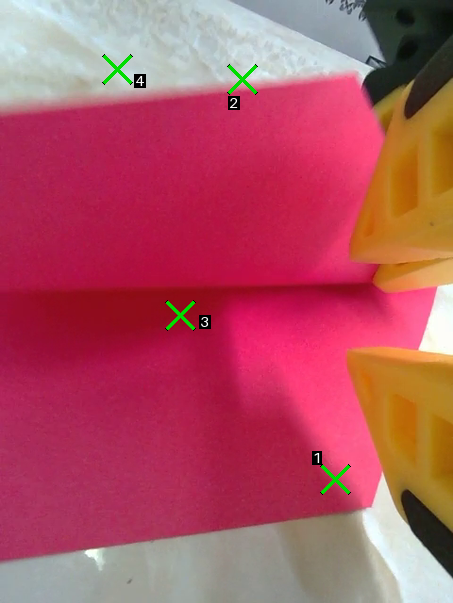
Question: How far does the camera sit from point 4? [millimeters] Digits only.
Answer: 208

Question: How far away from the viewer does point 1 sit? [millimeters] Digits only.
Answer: 95

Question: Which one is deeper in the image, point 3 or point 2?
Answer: point 2

